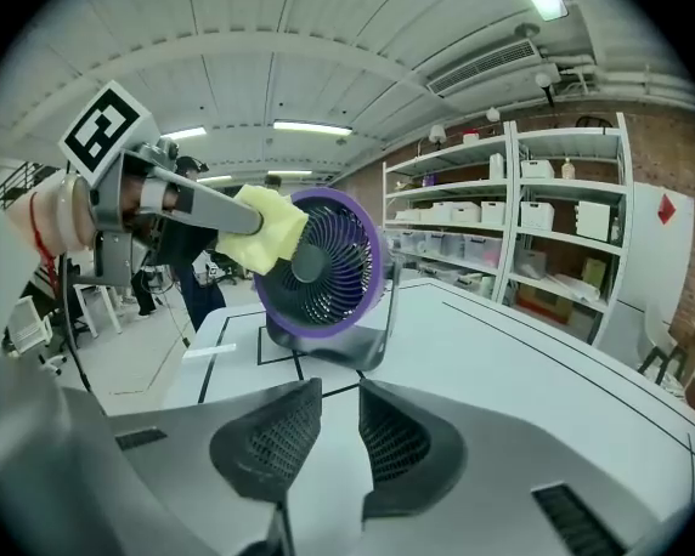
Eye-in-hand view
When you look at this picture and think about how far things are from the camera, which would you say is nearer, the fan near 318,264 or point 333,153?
The fan near 318,264
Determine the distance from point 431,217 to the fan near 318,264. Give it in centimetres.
237.9 centimetres
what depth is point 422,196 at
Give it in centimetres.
254.8 centimetres
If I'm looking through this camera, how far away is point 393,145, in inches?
131.3 inches
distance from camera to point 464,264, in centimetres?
183.3 centimetres
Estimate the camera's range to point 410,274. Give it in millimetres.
2195 millimetres
